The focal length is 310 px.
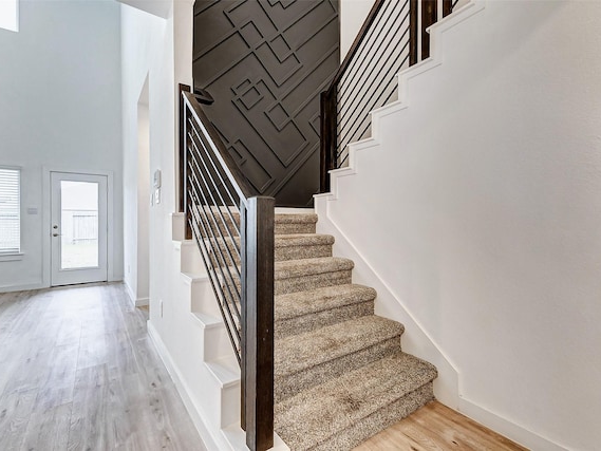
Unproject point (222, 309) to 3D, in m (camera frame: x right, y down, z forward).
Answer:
(-0.37, 0.40, 1.48)

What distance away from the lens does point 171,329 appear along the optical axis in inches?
89.4

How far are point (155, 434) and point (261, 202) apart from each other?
142cm

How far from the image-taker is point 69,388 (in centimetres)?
216

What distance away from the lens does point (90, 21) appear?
606cm

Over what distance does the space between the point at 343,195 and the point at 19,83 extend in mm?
6146

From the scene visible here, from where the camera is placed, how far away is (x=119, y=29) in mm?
6306

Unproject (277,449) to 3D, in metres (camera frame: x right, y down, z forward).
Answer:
(-0.09, 0.86, 1.19)

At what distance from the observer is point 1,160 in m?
5.16

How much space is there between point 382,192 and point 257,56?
2.35 meters

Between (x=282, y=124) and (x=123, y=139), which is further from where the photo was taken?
(x=123, y=139)

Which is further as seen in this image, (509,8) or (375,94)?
(375,94)

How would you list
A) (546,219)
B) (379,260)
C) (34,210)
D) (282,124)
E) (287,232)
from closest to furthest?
1. (546,219)
2. (379,260)
3. (287,232)
4. (282,124)
5. (34,210)

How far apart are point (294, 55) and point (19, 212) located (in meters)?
5.17

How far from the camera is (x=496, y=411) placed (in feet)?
4.80

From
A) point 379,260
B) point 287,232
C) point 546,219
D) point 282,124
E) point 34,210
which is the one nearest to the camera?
point 546,219

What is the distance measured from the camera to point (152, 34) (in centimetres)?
288

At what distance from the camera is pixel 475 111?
1.58 m

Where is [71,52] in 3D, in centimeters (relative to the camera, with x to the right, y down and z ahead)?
(-415, -315, 580)

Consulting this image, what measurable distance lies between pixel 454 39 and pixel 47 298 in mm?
5947

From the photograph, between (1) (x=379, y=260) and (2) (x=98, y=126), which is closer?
(1) (x=379, y=260)

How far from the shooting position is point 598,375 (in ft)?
3.81

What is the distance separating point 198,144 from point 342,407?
1729mm
